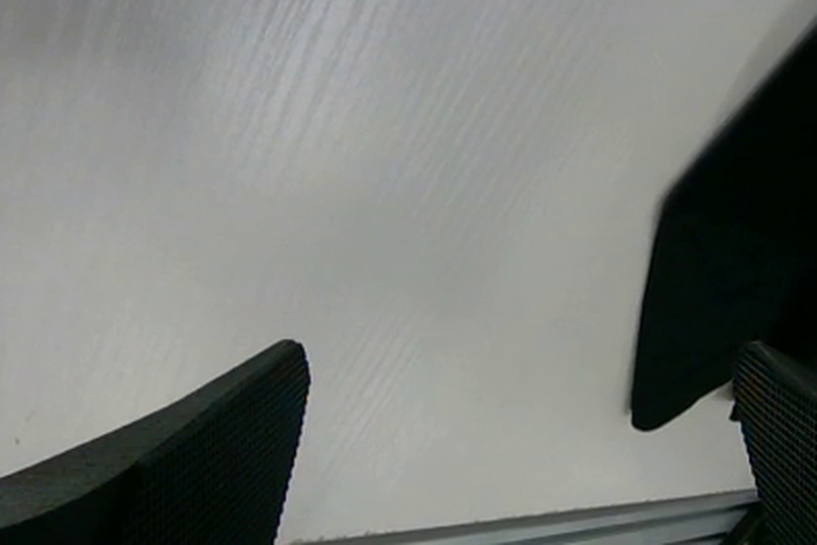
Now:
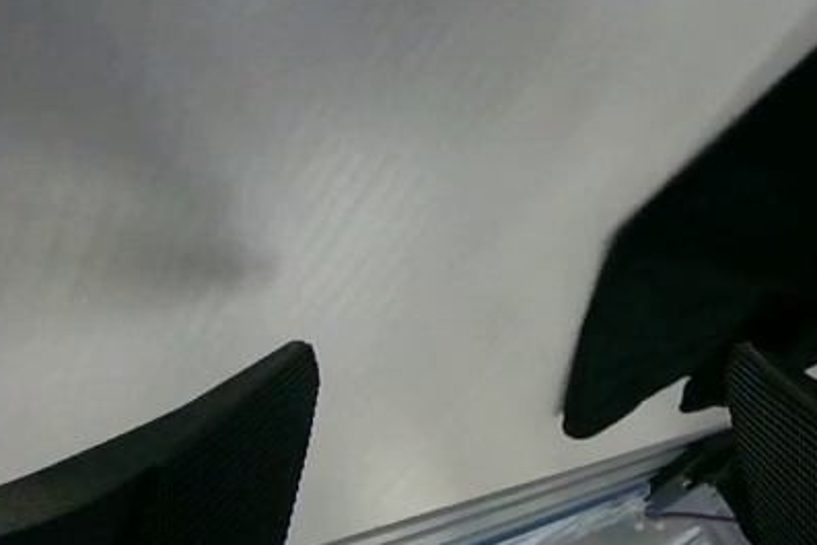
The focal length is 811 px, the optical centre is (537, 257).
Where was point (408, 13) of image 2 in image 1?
out of view
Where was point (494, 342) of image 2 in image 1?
[576, 303]
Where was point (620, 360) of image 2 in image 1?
[675, 346]
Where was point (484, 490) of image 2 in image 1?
[568, 503]
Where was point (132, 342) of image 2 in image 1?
[350, 231]
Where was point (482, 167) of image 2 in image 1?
[568, 121]
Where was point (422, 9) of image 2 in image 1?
out of view
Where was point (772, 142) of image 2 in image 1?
[766, 126]
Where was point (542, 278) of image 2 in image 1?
[609, 239]
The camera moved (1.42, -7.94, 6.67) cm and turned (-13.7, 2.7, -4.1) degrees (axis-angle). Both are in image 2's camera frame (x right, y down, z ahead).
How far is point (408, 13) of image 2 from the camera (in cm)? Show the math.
Same point in image 1: out of view, so can't triangulate
Depth by eye ≈ 11.9 cm
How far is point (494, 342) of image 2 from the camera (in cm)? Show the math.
Same point in image 1: (576, 303)
Lens distortion: small
With the camera's turn undone = (576, 303) rotated by (13.7, -2.7, 4.1) degrees = (541, 109)
Parallax in y = 109 − 342 = -233 px
Pixels from centre = 109 − 257 = -148 px
Depth = (focal length × move down − pixels from centre × move ahead) / parallax = (811 × (-7.94) − (-148) × 6.67) / (-233) = (-6439.34 − (-987.16)) / (-233) = -5452.18 / (-233) = 23.4 cm
